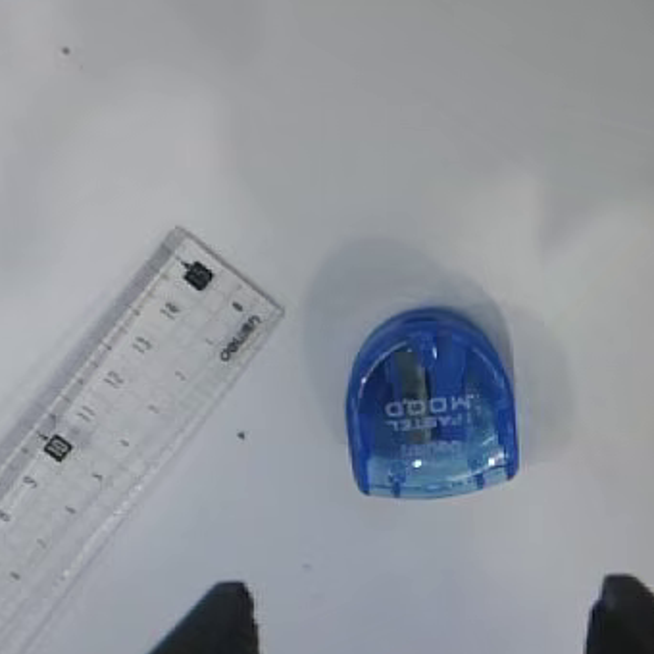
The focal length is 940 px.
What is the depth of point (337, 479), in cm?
21.9
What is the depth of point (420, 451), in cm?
20.1
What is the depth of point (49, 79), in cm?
19.7
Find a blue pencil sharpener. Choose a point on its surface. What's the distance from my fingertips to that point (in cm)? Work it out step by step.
Where the fingertips would meet: at (416, 605), depth ≈ 12.1 cm
Blue pencil sharpener: at (431, 401), depth ≈ 19.7 cm
Ahead = object depth - fingertip depth = 19.7 - 12.1 = 7.6 cm
Right of the fingertips ≈ 0.3 cm
Down from the fingertips ≈ -2.7 cm
Straight-line distance = √(ahead² + right² + down²) = √(7.6² + 0.3² + (-2.7)²) = 8.1 cm
